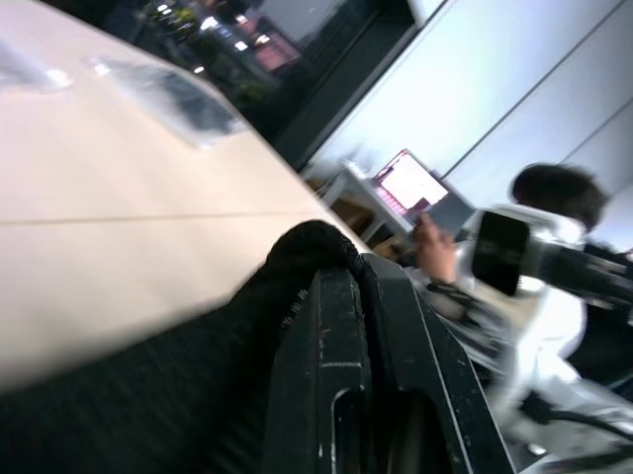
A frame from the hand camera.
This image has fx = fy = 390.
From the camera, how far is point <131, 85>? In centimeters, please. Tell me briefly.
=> Close to 50.9 centimeters.
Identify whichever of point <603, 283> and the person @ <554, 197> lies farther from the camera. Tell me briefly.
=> The person @ <554, 197> is more distant.
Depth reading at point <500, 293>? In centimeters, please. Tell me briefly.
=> Its depth is about 19.8 centimeters.
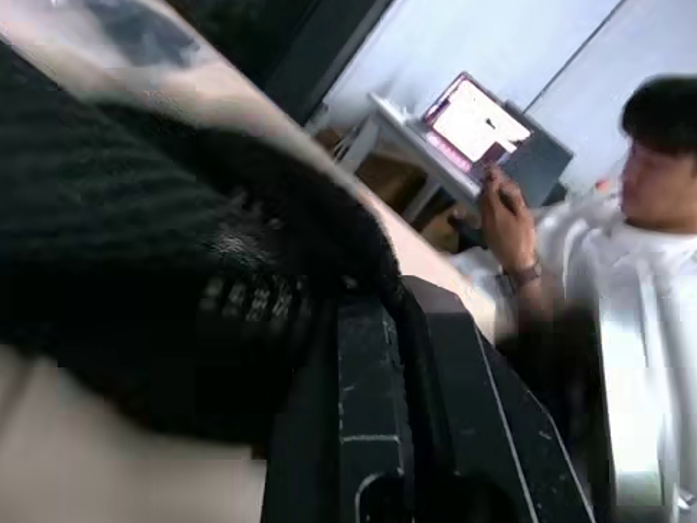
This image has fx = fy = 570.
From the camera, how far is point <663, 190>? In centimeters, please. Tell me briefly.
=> Close to 92.3 centimeters.
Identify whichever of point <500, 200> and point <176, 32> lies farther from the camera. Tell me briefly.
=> Point <500, 200> is more distant.
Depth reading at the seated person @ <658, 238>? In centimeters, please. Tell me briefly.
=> Its depth is about 94.3 centimeters.
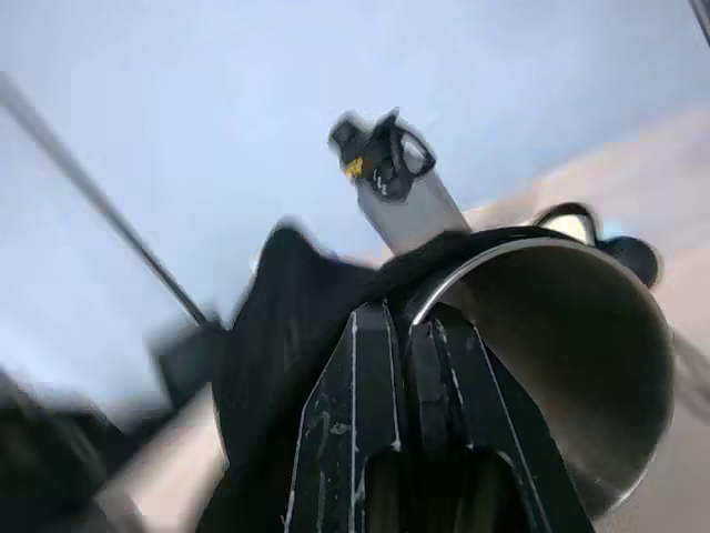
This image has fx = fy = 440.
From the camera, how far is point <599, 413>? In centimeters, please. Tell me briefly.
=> Close to 12.0 centimeters.
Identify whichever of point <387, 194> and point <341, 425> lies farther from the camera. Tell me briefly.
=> Point <387, 194> is more distant.
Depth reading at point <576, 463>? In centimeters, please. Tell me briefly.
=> Its depth is about 12.1 centimeters.
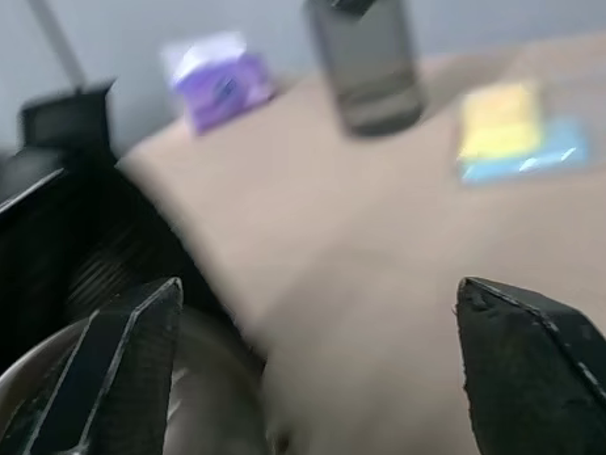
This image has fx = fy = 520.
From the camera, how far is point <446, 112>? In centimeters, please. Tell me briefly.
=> Close to 45.1 centimeters.
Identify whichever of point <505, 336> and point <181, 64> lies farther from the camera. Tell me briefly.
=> Point <181, 64> is more distant.
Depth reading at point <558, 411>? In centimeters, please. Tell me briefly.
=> Its depth is about 6.9 centimeters.
